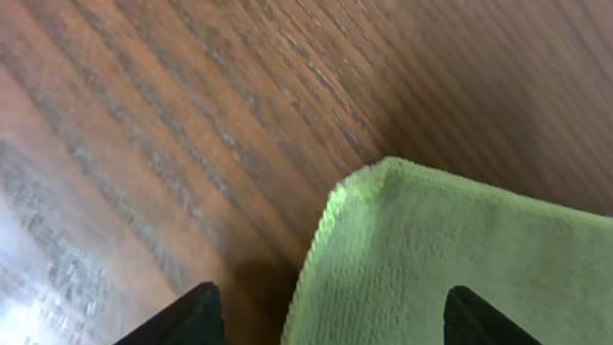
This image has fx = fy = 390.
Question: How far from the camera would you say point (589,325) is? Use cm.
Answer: 13.6 cm

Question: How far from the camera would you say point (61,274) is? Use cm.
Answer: 10.1 cm

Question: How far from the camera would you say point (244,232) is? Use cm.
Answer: 11.2 cm

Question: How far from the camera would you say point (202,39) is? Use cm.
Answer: 11.4 cm

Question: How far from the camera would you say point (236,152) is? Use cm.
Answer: 11.3 cm

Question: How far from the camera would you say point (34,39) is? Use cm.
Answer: 10.4 cm

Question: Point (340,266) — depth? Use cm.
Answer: 11.7 cm

